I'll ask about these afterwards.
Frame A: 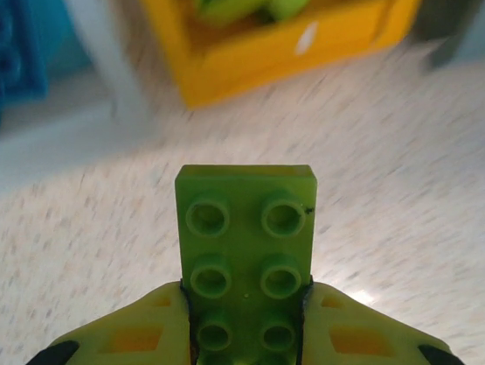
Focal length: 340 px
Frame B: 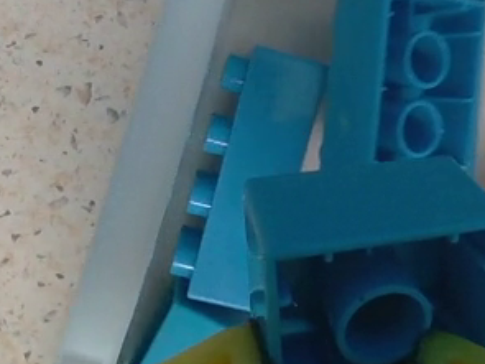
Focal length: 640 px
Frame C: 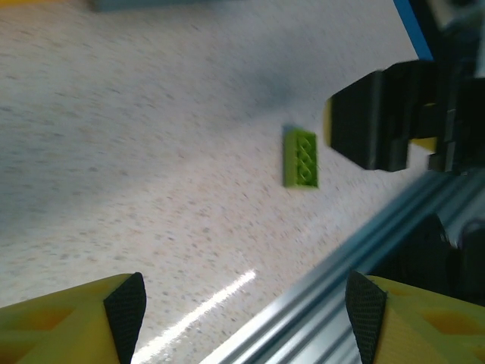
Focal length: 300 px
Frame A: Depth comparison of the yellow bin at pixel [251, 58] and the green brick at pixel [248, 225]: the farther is the yellow bin.
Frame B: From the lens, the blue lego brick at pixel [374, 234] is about 3 in away.
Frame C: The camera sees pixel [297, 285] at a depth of 12 in.
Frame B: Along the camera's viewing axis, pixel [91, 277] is 5 in out.
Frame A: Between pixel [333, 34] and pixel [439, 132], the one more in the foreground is pixel [333, 34].
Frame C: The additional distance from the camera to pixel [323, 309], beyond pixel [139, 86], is 2 in.
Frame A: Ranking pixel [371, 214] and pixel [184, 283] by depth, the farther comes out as pixel [371, 214].
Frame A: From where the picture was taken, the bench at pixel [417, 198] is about 9 in away.
